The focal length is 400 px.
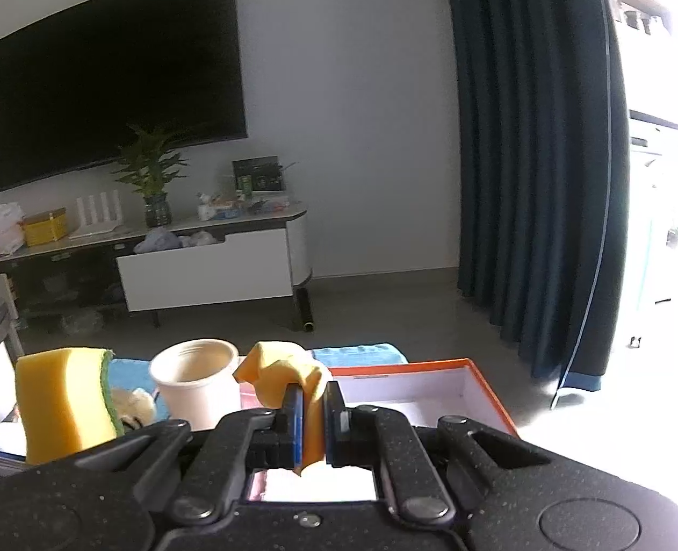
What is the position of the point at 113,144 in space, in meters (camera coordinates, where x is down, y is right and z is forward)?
(-0.546, -0.899, 1.376)

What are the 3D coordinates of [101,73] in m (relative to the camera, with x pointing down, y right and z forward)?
(-0.845, -0.946, 1.271)

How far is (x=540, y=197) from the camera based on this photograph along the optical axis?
0.98m

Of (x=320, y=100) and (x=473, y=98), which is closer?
(x=473, y=98)

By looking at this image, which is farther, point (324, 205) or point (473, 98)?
point (324, 205)

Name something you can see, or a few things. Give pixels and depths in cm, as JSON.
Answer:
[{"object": "orange cloth", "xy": [290, 367], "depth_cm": 12.5}]

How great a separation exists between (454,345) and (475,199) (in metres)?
0.57

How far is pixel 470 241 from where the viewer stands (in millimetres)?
1517

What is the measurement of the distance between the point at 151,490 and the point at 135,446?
0.02 m

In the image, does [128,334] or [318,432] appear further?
[128,334]

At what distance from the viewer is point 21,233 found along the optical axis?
51.16 inches

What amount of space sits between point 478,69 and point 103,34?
1.48 meters

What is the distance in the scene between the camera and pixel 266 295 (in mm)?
1296

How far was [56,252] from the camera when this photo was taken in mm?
1240

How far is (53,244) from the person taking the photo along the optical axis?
1.30 metres

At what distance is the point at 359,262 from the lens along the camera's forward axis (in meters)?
1.73

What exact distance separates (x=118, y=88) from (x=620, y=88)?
1.68 m

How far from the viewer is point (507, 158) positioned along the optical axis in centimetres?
115.4
